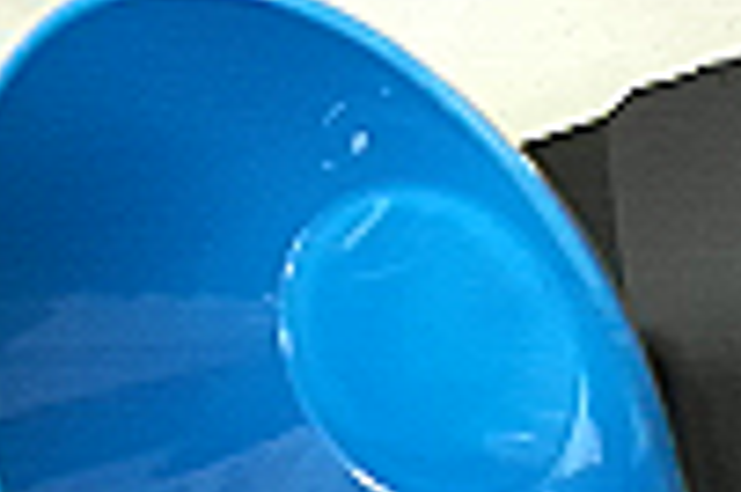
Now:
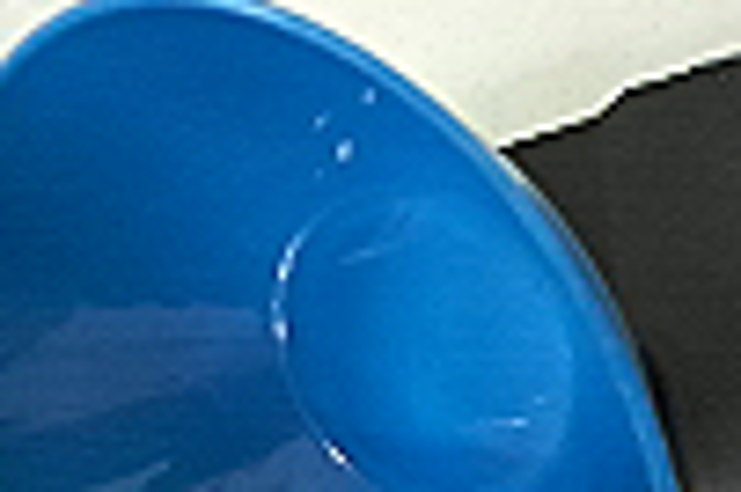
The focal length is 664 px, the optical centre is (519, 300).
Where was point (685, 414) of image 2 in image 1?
[694, 416]
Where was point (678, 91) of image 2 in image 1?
[685, 91]
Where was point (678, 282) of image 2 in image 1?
[686, 283]
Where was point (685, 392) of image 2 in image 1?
[694, 394]
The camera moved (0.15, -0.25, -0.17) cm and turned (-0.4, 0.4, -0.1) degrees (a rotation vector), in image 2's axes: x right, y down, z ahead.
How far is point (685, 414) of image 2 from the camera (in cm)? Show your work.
Match in image 1: (694, 416)
Lens distortion: small
With the camera's turn undone = (694, 416) rotated by (0.4, -0.4, 0.1) degrees = (689, 411)
Disparity in x = 689 − 685 = 4 px, too small to triangulate
Depth by eye ≈ 41.6 cm
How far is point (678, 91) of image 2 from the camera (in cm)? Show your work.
Match in image 1: (685, 91)
Lens distortion: small
With the camera's turn undone = (685, 91) rotated by (0.4, -0.4, 0.1) degrees = (681, 87)
Disparity in y = 87 − 91 = -4 px, too small to triangulate
Depth by eye ≈ 45.8 cm
